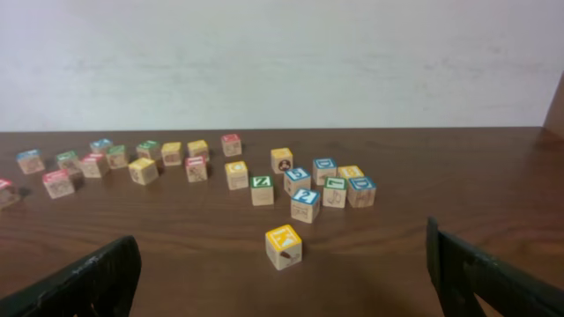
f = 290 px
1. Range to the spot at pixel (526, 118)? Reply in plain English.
The estimated depth of the spot at pixel (526, 118) from the camera is 60.7 cm.
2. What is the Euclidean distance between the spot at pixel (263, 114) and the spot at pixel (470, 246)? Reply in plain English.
A straight line from the spot at pixel (263, 114) to the spot at pixel (470, 246) would be 55.3 cm long.
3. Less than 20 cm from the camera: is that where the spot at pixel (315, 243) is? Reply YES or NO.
NO
